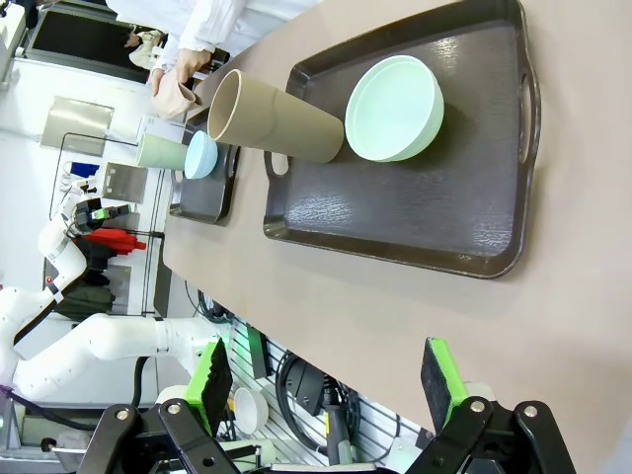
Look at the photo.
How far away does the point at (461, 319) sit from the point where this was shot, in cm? 31.1
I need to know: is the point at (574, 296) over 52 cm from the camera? no
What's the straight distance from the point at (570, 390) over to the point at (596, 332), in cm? 5.2
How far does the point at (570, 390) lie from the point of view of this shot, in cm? 22.0
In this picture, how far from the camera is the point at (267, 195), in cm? 60.7
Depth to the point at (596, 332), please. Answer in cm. 21.2
